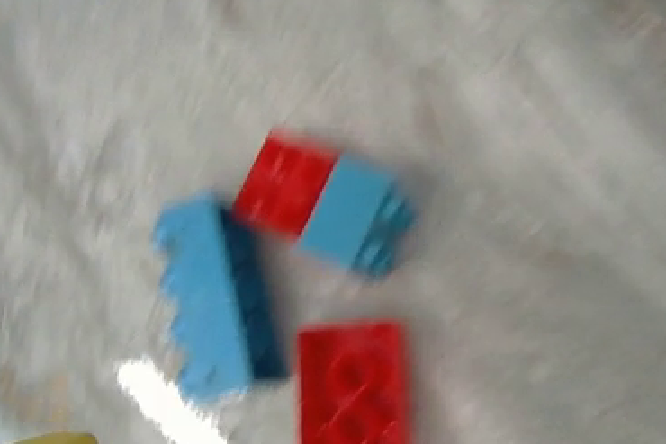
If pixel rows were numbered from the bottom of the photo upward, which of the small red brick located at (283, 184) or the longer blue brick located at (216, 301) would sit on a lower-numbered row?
The longer blue brick
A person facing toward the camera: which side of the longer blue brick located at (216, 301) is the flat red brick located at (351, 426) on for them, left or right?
Left
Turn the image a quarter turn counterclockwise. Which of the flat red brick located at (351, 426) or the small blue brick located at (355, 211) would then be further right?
The flat red brick
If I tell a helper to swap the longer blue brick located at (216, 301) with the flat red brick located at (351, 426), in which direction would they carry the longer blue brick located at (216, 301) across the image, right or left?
Right
